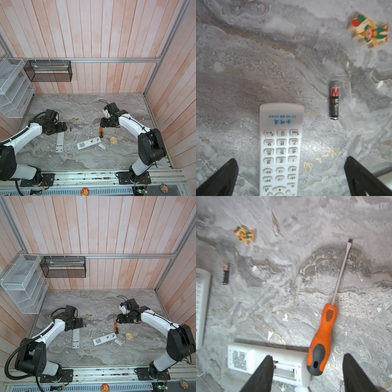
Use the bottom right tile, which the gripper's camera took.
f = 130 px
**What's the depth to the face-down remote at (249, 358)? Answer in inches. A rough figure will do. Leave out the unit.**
10

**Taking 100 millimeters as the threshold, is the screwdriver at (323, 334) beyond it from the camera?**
Yes.

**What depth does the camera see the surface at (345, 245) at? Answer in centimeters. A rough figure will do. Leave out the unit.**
20

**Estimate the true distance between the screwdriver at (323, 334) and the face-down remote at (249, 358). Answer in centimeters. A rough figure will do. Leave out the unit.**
16

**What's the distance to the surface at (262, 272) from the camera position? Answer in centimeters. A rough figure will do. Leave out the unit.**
27

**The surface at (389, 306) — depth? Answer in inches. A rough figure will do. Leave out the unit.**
7

